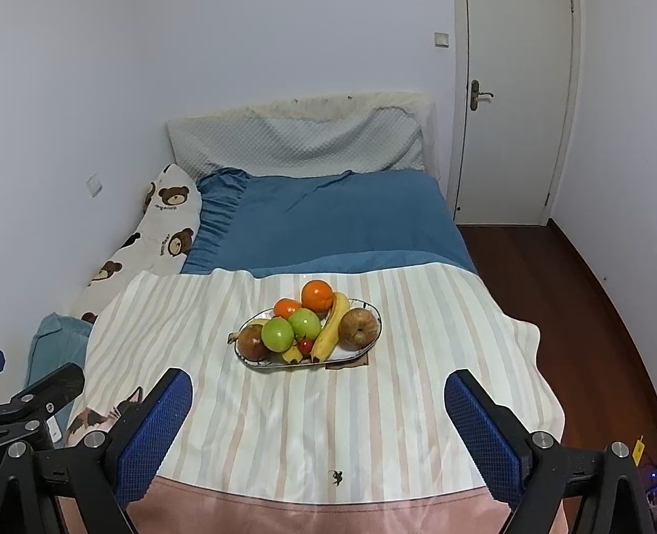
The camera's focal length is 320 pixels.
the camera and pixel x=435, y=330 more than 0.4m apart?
yes

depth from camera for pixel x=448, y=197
Around 1.97m.

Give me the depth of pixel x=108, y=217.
1.18m, roughly.

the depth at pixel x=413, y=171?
About 1.70m.

